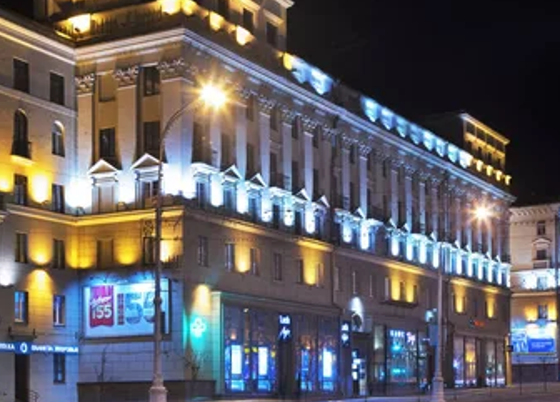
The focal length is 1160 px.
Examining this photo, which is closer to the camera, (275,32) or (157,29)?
(157,29)

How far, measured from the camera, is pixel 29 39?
55.4 m

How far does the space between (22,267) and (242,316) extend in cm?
1255

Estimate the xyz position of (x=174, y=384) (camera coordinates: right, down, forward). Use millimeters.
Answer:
(-5098, 8839, 55387)

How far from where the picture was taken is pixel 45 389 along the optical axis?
54188 millimetres

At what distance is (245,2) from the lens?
6500cm

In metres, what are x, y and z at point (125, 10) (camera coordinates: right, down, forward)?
(-7.98, -9.84, 59.67)

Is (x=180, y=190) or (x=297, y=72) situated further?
(x=297, y=72)

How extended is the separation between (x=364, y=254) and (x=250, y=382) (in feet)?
58.8

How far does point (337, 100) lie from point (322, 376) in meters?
18.3

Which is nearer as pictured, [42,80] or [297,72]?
[42,80]

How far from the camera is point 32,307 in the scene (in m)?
54.0

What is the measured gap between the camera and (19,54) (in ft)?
179

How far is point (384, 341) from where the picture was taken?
79.1m

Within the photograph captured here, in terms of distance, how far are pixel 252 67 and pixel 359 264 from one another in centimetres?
1827

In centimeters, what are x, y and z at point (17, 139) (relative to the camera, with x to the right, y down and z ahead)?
(-1236, -291, 5391)

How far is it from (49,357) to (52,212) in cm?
706

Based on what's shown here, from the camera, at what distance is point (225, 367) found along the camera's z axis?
2303 inches

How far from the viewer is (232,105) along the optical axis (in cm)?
6245

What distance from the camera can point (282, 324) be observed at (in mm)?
64494

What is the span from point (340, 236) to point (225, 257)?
52.5 feet
